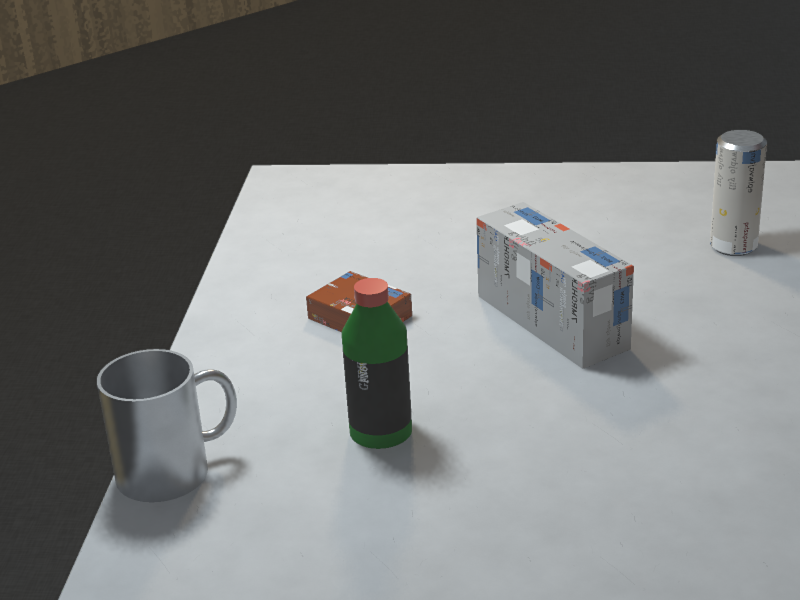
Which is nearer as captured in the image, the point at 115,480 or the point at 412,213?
the point at 115,480

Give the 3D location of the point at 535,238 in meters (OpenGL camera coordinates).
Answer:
(0.138, 0.062, -1.397)

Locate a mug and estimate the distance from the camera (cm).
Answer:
(158, 425), 117.0 cm

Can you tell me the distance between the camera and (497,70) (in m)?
4.102

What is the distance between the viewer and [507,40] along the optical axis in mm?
4330

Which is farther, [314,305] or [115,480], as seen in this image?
[314,305]

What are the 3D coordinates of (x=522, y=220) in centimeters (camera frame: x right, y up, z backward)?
(12.8, 8.3, -143.4)

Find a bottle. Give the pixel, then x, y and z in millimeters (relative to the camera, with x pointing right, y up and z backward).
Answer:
(376, 369), at (-21, -62, -1217)

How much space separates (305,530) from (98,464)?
4.541ft

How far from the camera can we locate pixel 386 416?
48.95 inches

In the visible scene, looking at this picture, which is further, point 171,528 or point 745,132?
point 745,132

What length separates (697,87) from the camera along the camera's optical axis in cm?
390.2

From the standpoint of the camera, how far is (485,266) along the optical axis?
146.2 centimetres

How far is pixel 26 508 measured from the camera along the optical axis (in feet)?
7.754

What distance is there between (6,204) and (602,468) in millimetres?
2548

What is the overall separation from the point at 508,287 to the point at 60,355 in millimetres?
1590

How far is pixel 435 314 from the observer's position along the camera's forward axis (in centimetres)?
146.7

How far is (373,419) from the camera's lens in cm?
124.4

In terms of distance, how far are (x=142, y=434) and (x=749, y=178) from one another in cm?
72.4
